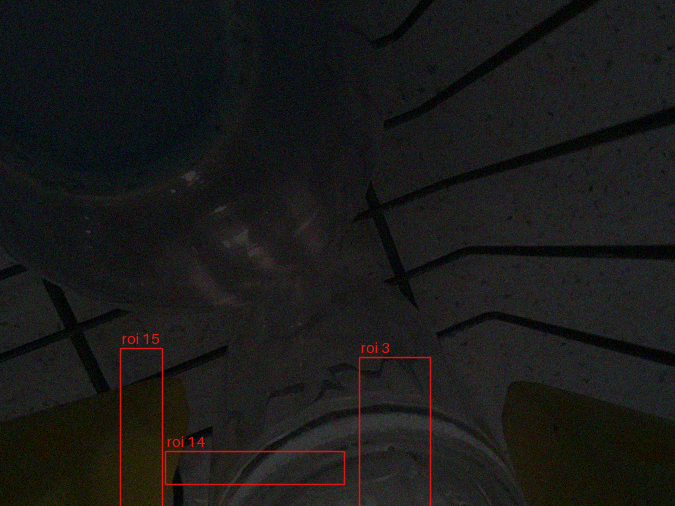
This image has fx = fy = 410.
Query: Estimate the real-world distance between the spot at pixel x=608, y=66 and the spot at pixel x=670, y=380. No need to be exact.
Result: approximately 14 cm
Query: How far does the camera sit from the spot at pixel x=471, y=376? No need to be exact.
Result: approximately 17 cm
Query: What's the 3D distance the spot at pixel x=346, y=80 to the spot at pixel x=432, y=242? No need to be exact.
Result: approximately 9 cm
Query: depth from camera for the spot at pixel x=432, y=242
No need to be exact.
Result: approximately 16 cm
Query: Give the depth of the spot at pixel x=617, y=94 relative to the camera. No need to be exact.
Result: approximately 16 cm
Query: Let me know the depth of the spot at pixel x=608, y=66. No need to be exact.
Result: approximately 16 cm
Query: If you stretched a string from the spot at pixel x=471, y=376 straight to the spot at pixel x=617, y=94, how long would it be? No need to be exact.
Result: approximately 13 cm
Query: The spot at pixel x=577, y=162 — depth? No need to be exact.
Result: approximately 17 cm
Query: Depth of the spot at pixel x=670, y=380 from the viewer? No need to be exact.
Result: approximately 18 cm
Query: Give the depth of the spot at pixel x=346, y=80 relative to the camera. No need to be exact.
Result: approximately 8 cm
